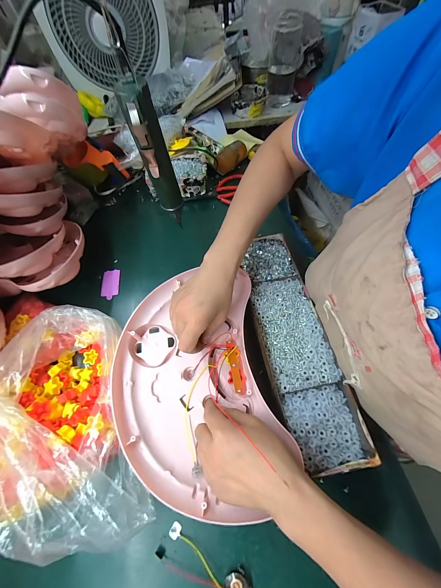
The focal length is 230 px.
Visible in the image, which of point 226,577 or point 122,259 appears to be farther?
point 122,259

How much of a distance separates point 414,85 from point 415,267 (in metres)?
0.135

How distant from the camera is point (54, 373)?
36.8 cm

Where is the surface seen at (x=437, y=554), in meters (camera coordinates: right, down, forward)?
(0.257, 0.308, 0.275)

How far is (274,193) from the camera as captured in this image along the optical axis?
13.58 inches

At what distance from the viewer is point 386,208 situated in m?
0.206

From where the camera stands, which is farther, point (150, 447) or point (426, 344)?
point (150, 447)

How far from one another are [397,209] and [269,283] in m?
0.230

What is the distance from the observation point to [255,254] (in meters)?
0.444

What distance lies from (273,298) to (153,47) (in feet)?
2.773

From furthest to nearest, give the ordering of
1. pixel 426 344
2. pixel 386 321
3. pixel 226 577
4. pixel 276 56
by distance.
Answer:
pixel 276 56 > pixel 226 577 > pixel 386 321 > pixel 426 344

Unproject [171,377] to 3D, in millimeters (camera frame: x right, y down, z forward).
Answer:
(-76, 128, 357)

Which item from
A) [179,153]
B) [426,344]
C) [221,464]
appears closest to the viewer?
[426,344]

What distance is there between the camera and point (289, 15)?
0.619m

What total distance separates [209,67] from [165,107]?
0.198 metres

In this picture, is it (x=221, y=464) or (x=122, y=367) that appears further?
(x=122, y=367)

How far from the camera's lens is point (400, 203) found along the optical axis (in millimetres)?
195

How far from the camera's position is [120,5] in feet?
1.995

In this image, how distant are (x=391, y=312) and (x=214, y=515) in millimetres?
281

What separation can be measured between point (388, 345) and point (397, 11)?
0.878m

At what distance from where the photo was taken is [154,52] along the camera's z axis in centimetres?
69.8

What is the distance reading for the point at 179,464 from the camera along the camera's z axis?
0.298 metres

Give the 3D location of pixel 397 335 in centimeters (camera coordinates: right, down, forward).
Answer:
(14.7, 3.4, 19.2)
